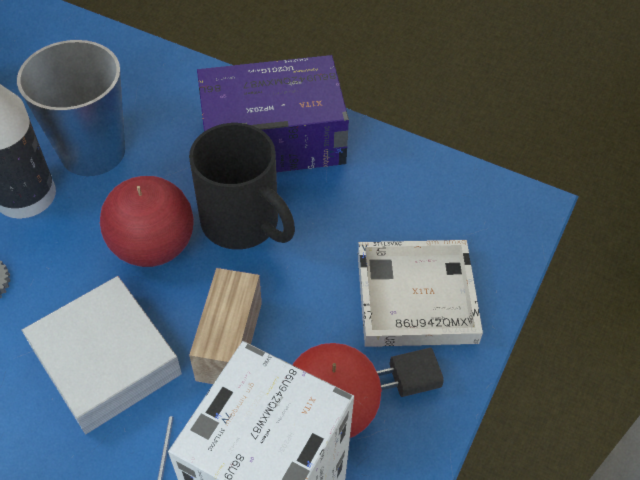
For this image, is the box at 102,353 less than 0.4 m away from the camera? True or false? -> False
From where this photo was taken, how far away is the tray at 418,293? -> Around 0.723 m
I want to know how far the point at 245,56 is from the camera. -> Around 1.791 m
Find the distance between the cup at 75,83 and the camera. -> Around 0.791 m
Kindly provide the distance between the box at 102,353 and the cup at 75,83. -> Around 0.283 m
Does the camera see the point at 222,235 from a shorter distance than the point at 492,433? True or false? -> True
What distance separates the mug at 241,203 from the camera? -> Around 0.699 m
